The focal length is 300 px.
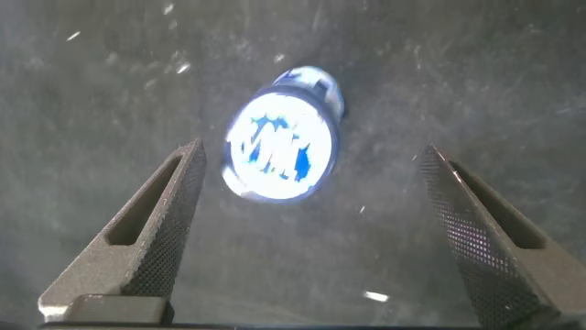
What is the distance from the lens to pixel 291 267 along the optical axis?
248mm

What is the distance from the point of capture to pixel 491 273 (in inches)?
3.24

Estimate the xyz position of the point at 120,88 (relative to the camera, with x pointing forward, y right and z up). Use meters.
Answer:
(0.208, -0.120, 0.056)

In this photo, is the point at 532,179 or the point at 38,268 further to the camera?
the point at 38,268

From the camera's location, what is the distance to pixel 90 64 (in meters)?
0.20

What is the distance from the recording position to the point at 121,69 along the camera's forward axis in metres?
0.20

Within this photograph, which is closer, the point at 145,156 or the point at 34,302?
the point at 145,156

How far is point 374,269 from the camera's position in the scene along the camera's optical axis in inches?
9.21

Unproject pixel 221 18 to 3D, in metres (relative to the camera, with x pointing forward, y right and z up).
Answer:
(0.177, -0.042, 0.089)

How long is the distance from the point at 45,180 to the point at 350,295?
0.28 metres

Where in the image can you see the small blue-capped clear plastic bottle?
(281, 146)

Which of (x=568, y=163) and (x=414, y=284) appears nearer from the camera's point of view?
(x=568, y=163)

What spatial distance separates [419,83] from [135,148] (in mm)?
205

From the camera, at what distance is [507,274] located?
0.08 metres

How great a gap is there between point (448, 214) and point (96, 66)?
0.760 feet

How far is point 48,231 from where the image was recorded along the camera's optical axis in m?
0.28

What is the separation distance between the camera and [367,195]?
209mm

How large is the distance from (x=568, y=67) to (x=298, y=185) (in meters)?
0.16
